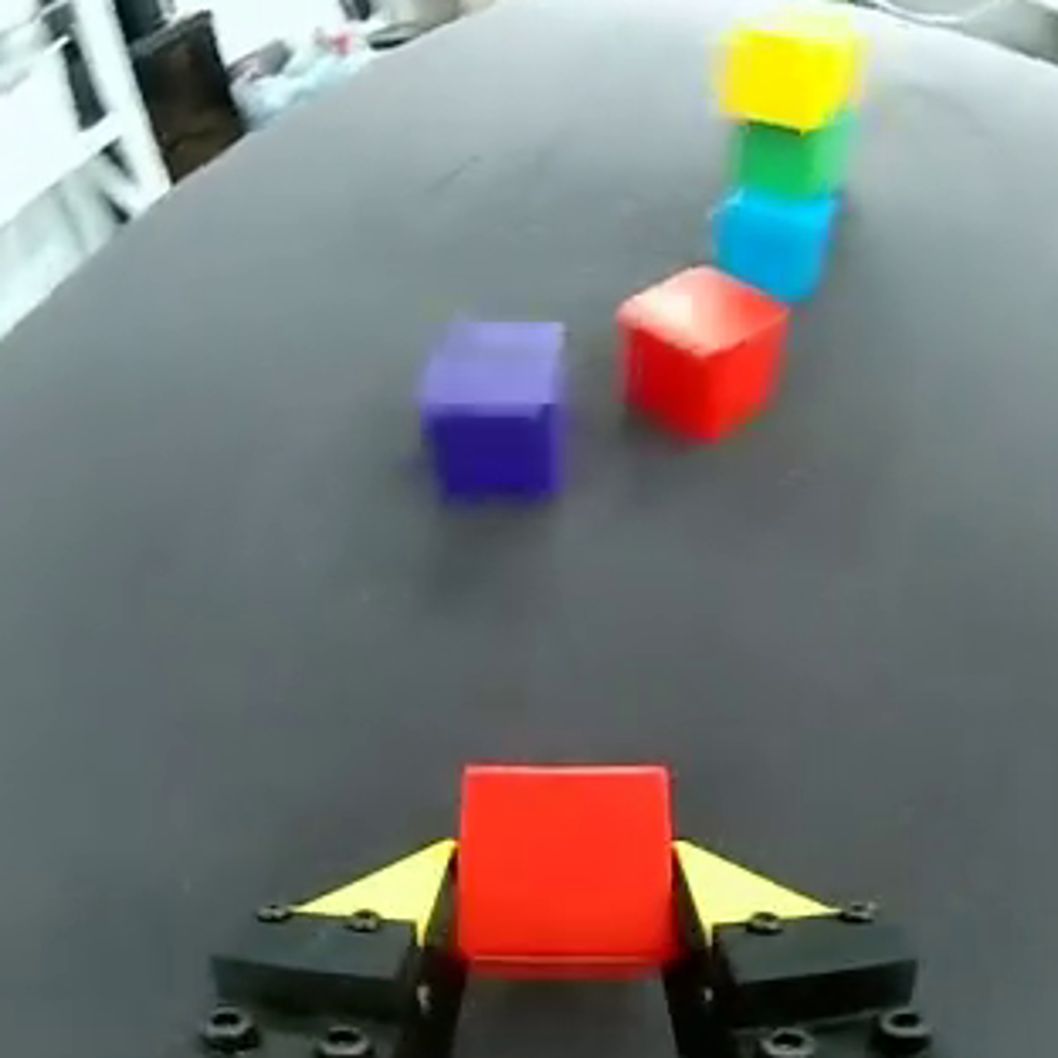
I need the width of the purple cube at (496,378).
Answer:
~3.1 centimetres
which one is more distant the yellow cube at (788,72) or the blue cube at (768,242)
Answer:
the blue cube
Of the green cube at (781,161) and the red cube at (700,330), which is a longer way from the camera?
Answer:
the green cube
